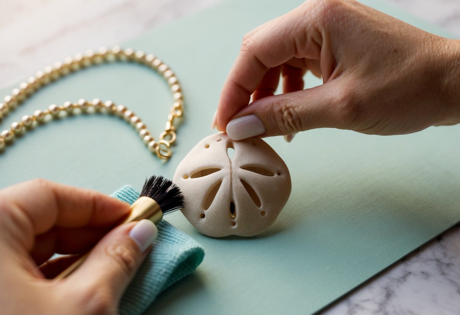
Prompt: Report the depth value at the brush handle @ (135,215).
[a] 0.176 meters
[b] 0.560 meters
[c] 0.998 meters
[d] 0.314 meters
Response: [d]

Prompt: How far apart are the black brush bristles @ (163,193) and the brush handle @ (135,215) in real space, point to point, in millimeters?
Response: 21 millimeters

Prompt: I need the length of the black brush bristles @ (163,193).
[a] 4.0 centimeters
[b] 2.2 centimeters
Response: [b]

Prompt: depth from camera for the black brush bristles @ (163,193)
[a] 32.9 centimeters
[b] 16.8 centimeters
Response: [a]

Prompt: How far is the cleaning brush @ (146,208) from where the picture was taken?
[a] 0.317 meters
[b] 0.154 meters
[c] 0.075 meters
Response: [a]

